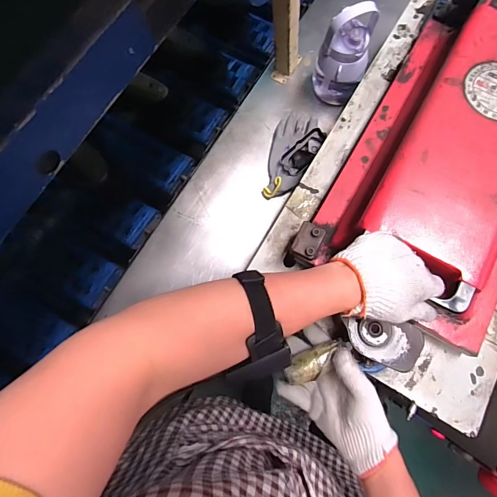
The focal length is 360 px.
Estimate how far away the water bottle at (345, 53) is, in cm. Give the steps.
Edge pixels: (360, 2), (331, 105)
True span ≈ 22.2 cm
Span in pixels = √((360 − 331)² + (105 − 2)²) = 107 px
Depth = focal length × true span / span in pixels = 360 × 22.2 / 107 = 74.7 cm
